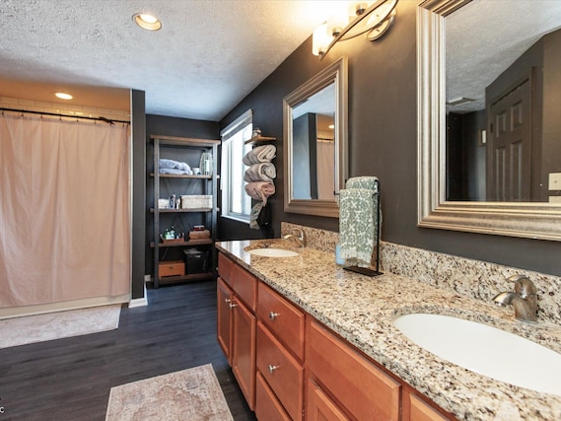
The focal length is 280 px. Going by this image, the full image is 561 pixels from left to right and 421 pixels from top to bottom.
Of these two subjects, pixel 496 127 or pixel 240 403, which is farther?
pixel 240 403

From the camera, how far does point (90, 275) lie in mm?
2906

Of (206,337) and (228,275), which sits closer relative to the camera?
(228,275)

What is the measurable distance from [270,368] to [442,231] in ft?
2.85

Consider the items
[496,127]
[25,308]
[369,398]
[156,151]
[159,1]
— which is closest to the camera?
[369,398]

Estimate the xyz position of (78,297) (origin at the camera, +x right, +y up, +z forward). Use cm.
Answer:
(-210, -90, 286)

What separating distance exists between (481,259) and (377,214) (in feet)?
1.34

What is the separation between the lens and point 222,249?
1.82 metres

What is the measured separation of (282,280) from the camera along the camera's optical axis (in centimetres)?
112

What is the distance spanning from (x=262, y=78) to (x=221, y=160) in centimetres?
171

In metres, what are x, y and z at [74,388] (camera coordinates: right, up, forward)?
(-1.24, -1.07, 1.66)

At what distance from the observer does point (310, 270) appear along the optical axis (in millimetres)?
1279

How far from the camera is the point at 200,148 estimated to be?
4.02 m

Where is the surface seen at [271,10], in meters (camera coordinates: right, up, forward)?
(-0.05, 1.16, 1.63)

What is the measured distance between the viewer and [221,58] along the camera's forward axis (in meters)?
2.23

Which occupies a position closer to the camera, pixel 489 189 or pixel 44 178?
pixel 489 189

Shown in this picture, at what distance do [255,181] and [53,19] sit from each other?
1721 mm

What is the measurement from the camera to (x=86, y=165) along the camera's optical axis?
289 cm

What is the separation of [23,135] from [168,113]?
159cm

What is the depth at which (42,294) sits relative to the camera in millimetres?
2728

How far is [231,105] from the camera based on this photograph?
3.44 metres

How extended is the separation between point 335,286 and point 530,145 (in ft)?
2.37

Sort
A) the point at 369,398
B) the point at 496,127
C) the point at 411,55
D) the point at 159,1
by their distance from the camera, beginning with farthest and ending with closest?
the point at 159,1 → the point at 411,55 → the point at 496,127 → the point at 369,398
